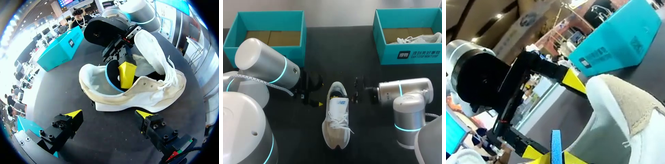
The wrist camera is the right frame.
Operator: The spot at x=595, y=25 is how far from the spot at x=648, y=69, in meters?
Robot: ~6.514 m
Operator: Which object lies further away from the lens, the spot at x=558, y=28 or the spot at x=510, y=95?
Robot: the spot at x=558, y=28
Operator: Is the spot at x=648, y=69 at a shallower depth than the spot at x=595, y=25? True or false?
Robot: true
